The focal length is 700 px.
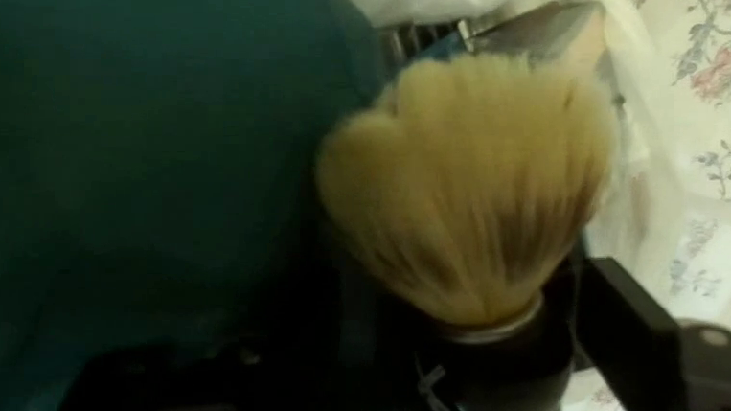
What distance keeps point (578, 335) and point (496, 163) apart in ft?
0.215

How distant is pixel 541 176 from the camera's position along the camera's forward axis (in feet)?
0.406

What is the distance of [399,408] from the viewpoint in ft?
0.316

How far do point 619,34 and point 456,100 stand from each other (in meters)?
0.118

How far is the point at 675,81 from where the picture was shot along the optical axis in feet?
1.355

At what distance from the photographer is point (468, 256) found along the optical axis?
0.117 meters

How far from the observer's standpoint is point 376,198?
113 millimetres

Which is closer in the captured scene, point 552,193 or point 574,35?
point 552,193

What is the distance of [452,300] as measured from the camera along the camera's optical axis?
4.82 inches

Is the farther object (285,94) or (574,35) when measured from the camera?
(574,35)

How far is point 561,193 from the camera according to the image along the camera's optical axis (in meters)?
0.125

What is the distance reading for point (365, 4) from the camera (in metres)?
0.151

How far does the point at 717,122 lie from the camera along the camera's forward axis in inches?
17.24

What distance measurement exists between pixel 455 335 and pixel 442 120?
3.8 centimetres

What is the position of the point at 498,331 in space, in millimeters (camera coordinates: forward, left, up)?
(125, -23, -22)

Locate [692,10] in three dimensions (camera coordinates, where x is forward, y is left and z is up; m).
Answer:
(0.394, -0.179, 0.108)

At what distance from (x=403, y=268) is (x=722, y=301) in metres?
0.456

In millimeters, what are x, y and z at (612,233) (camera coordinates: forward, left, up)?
(236, -81, -9)
